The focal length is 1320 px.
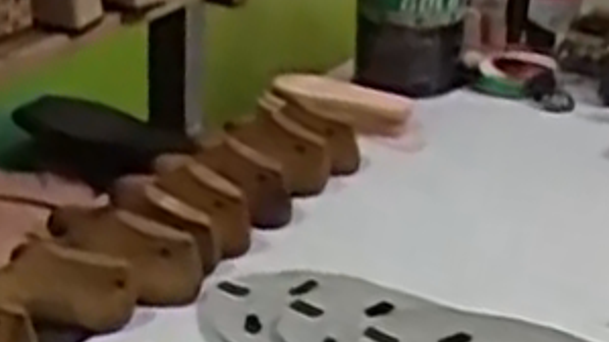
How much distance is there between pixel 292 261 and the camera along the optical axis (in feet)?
3.433

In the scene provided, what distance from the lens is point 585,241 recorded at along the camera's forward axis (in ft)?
3.757

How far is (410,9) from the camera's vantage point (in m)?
1.286

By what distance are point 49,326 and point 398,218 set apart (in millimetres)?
377

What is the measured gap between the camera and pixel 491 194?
117.7 centimetres

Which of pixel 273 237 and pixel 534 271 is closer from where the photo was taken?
pixel 273 237

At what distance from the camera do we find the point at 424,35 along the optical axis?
50.56 inches

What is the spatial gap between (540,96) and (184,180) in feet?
1.546

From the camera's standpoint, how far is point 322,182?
111.2 centimetres

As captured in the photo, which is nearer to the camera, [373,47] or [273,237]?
[273,237]

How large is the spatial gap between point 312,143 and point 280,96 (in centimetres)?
14.5

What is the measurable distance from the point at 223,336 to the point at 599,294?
0.384 m

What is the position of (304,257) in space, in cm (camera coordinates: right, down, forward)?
(0.0, 7.0, 106.8)

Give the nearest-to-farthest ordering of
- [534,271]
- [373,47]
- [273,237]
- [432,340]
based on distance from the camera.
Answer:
[432,340]
[273,237]
[534,271]
[373,47]

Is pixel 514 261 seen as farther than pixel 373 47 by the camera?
No

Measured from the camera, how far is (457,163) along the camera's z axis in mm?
1203

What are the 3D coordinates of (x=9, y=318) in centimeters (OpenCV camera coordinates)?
(-18.5, 9.3, 84.0)

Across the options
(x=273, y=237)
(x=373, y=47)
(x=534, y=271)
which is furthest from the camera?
(x=373, y=47)

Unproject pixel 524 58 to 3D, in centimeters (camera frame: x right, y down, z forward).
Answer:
(23.1, -11.9, 137.7)

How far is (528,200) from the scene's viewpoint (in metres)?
1.165

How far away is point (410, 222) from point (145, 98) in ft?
1.447

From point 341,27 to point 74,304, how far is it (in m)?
1.440

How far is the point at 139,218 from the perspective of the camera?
950 millimetres
